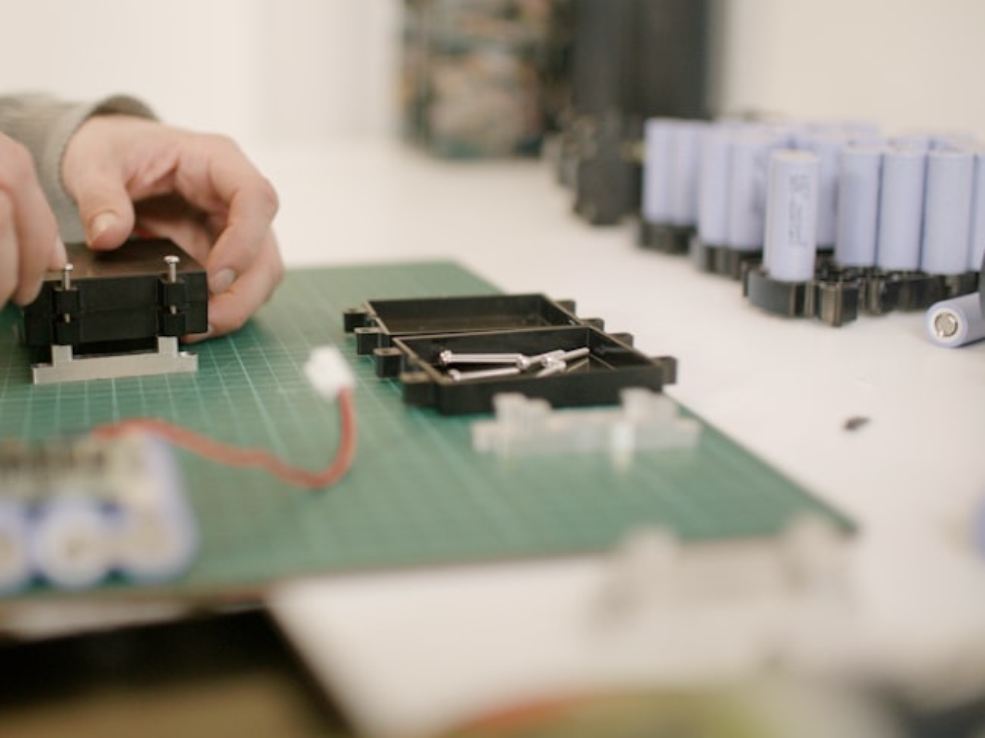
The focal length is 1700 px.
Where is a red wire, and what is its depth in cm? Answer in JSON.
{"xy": [250, 453], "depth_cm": 47.0}
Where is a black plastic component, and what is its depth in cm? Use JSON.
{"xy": [500, 334], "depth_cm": 54.4}
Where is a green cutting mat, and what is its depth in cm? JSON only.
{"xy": [235, 509], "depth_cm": 43.3}
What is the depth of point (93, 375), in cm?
55.0
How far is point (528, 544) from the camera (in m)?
0.412
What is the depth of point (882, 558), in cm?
41.2
